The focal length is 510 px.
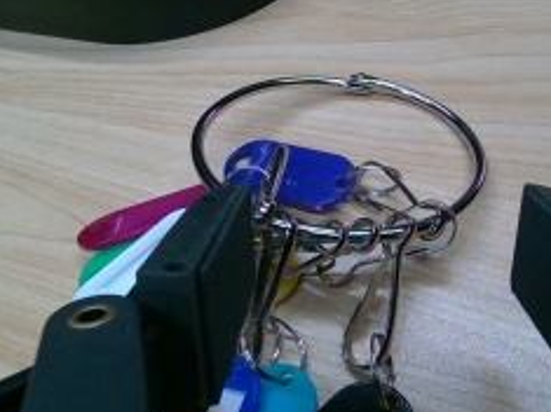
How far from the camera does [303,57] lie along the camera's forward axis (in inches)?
8.22

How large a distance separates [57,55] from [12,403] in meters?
0.214

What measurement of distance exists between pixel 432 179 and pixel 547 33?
0.089m

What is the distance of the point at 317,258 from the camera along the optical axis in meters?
0.128

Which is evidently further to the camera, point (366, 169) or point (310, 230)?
point (366, 169)

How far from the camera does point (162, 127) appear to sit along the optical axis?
0.198 metres

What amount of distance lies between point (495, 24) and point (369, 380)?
15.6cm

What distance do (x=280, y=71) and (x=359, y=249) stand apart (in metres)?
0.108

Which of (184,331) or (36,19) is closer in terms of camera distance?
(184,331)

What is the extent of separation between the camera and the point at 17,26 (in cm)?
26.8

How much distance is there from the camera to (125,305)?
70 millimetres

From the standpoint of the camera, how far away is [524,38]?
0.616 ft

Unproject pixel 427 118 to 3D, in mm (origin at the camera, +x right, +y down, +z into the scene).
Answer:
(53, -30, 171)

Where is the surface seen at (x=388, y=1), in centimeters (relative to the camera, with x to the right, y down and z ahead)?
(5.1, -9.2, 22.4)

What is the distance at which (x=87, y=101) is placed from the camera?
0.220 m

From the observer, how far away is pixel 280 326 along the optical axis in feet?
0.433

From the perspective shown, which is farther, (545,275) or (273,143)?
(273,143)

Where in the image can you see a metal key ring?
(352, 80)
